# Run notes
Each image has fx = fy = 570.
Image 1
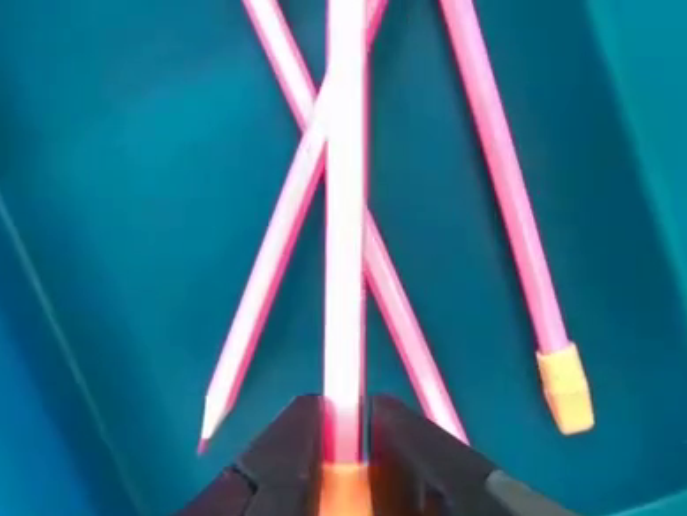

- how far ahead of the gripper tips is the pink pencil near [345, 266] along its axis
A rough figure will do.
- 0.01m
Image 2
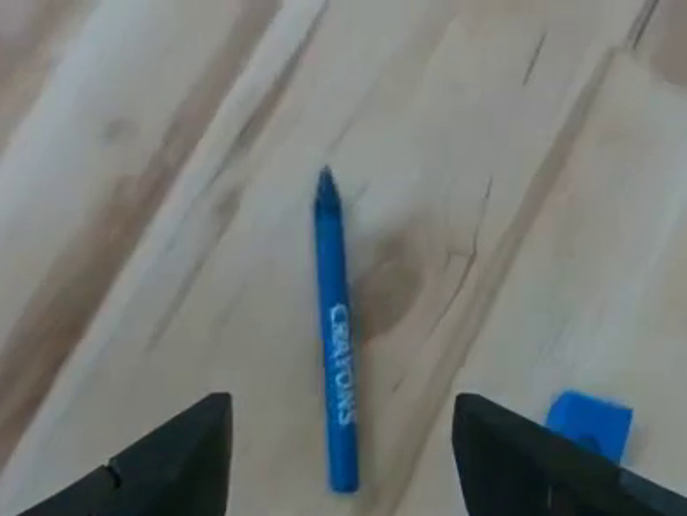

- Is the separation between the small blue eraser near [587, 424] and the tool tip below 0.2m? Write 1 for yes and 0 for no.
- 1
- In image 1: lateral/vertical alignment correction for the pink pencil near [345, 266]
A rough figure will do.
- left: 0.00m; up: 0.03m
